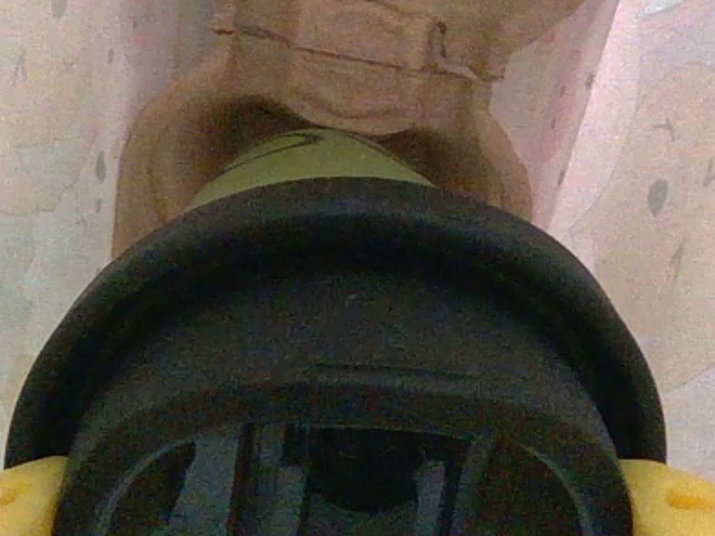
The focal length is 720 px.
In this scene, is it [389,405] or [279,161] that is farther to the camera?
[279,161]

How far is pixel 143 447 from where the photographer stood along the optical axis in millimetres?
70

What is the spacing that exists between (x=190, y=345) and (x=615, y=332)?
50mm

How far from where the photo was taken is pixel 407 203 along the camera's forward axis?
81mm

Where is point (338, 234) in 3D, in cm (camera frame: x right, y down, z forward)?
(-0.2, -0.4, 8.1)

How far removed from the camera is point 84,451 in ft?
0.237

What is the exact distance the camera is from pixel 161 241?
0.081 metres

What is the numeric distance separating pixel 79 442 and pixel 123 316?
14mm

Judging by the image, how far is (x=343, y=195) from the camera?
81 millimetres

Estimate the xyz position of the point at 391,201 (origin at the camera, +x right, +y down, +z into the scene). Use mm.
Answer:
(4, -8, 81)

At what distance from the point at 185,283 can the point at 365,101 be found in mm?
93

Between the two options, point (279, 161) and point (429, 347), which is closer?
point (429, 347)

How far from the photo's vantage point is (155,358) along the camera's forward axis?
0.076 meters

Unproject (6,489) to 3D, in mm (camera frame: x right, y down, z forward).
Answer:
(-41, 26, 84)

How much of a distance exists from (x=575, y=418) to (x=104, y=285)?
53 mm

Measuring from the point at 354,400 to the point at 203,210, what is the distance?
0.030 meters

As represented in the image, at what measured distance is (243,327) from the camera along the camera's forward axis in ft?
0.245

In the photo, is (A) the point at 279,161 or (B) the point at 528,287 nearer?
(B) the point at 528,287

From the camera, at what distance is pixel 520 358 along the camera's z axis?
0.076 meters

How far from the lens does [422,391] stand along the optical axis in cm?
6.7
